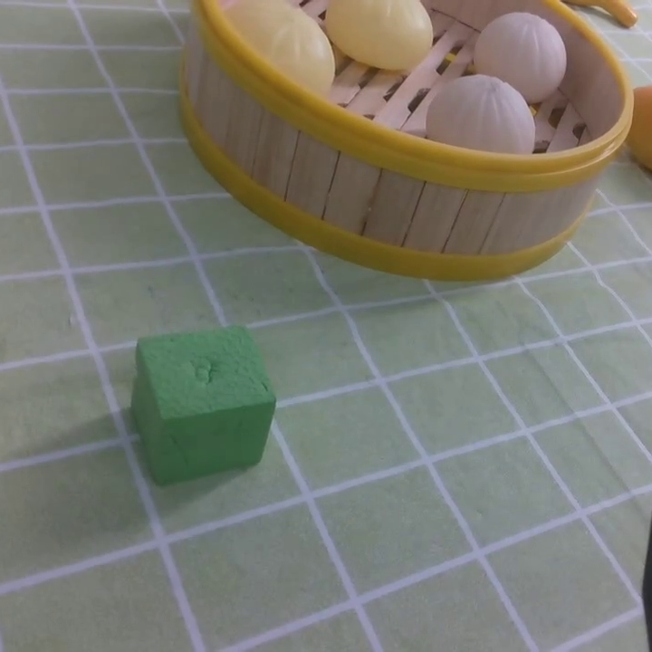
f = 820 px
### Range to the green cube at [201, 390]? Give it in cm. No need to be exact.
25 cm

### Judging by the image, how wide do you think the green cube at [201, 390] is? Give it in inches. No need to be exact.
2 in

